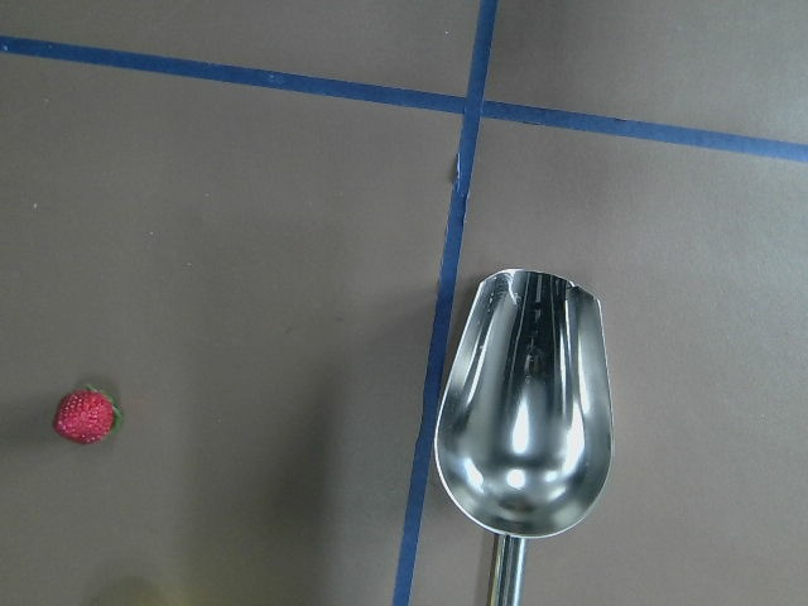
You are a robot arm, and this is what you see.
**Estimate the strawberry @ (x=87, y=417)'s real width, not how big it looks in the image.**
3.3 cm.

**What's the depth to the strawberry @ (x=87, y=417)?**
33.6 cm.

